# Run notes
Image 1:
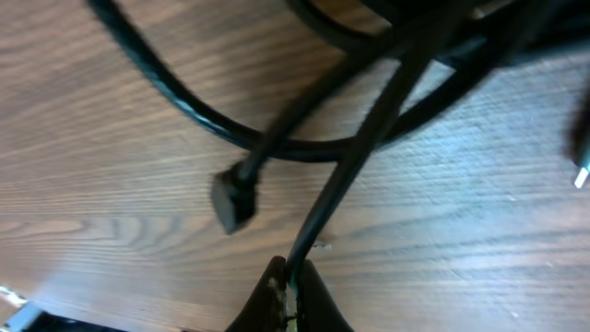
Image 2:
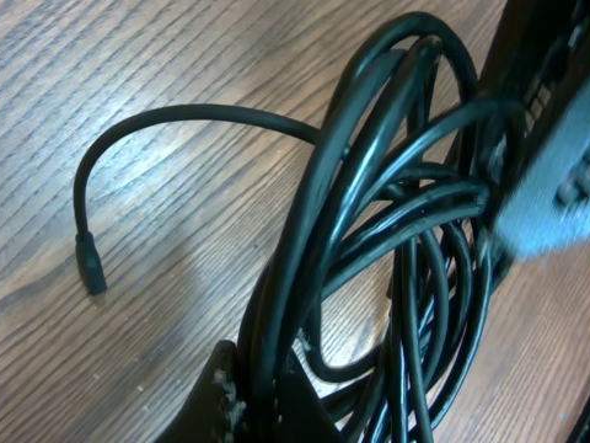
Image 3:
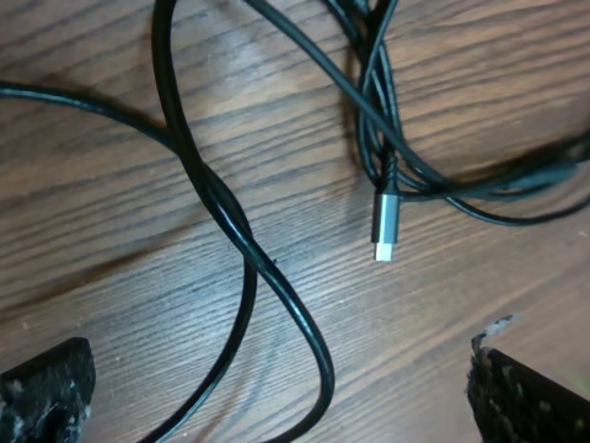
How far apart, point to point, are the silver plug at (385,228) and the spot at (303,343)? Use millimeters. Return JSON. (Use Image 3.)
{"estimate_mm": 83}
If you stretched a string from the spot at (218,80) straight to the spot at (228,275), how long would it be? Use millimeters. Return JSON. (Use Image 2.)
{"estimate_mm": 110}
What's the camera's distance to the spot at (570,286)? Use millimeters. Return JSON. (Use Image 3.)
{"estimate_mm": 261}
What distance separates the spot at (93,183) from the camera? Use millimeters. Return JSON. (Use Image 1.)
{"estimate_mm": 182}
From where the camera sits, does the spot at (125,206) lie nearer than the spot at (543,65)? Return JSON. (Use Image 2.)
{"estimate": false}
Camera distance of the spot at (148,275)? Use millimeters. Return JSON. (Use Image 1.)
{"estimate_mm": 268}
